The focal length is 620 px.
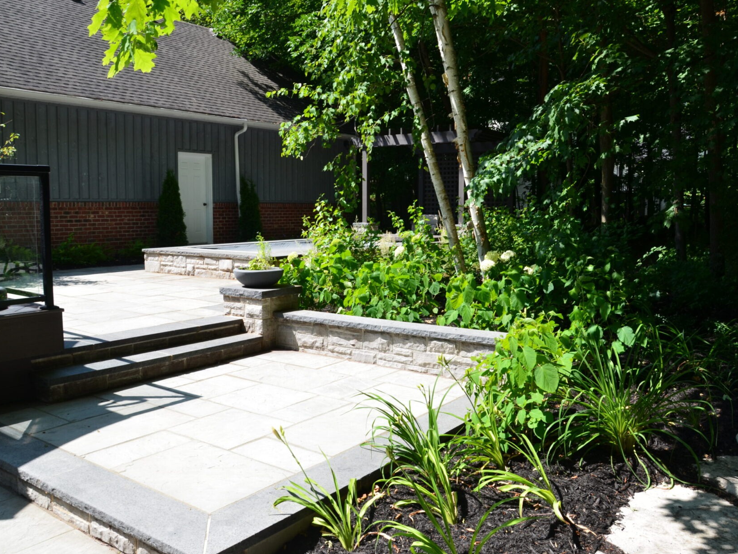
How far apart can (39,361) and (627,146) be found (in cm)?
503

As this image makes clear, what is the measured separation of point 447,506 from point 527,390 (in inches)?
30.2

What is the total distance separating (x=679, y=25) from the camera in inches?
336

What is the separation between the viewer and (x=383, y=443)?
3.20 metres

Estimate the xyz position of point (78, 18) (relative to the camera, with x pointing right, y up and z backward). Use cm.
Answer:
(-652, 580, -1415)

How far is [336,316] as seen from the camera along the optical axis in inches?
211

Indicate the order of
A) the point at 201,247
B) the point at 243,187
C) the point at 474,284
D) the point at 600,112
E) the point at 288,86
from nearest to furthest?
the point at 474,284 → the point at 600,112 → the point at 201,247 → the point at 243,187 → the point at 288,86

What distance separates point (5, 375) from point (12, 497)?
50.8 inches

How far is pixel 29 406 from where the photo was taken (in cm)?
413

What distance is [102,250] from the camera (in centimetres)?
1238

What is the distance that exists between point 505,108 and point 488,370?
42.4 feet

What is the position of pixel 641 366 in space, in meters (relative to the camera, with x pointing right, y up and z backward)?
(1.72, -0.57, -3.90)

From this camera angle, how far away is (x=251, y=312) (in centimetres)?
575

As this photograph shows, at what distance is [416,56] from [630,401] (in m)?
10.4

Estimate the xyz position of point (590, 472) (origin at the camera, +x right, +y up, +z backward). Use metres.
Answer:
(1.01, -0.89, -2.80)

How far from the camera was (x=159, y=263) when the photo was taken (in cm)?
1052

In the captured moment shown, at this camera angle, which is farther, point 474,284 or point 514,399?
point 474,284

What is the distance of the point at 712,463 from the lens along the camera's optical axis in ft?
9.68

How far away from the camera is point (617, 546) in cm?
229

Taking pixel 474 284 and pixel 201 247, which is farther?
pixel 201 247

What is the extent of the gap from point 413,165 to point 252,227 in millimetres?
4660

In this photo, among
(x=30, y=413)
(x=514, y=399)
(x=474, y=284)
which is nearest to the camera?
(x=514, y=399)

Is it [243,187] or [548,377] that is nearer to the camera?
[548,377]
